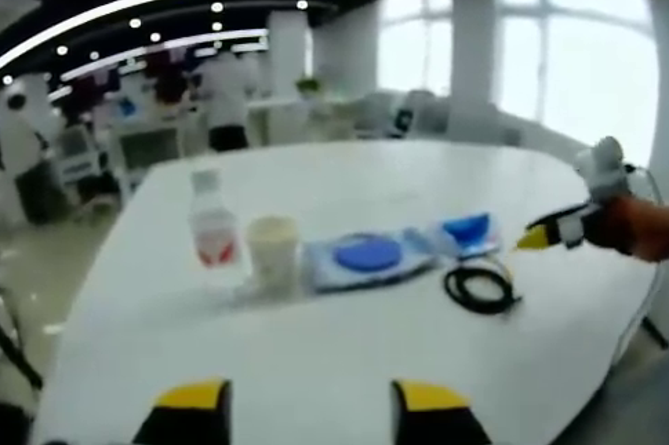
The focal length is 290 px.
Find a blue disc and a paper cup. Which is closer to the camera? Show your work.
Blue disc: at (362, 254), depth ≈ 44.0 cm
Paper cup: at (273, 237), depth ≈ 35.7 cm
Compare the depths: 35.7 < 44.0
Answer: paper cup
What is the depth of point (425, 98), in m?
2.29
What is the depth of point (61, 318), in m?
1.36
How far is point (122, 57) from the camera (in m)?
3.76
